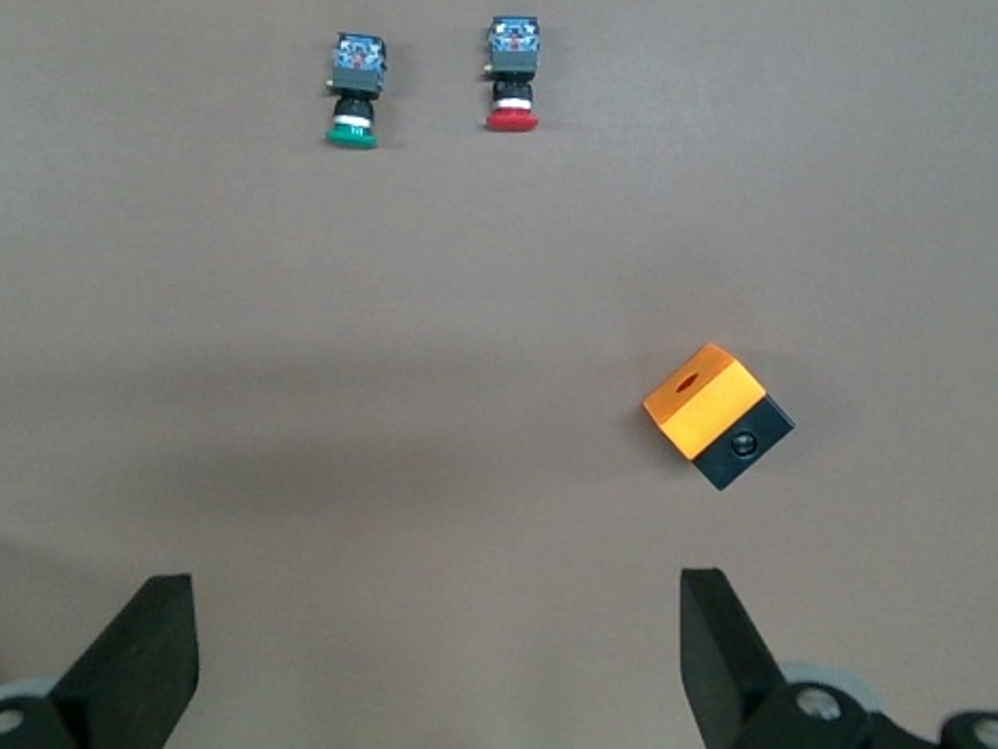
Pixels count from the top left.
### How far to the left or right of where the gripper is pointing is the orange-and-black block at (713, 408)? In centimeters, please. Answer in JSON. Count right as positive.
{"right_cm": 16.7}

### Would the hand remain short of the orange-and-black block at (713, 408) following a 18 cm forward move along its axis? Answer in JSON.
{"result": true}

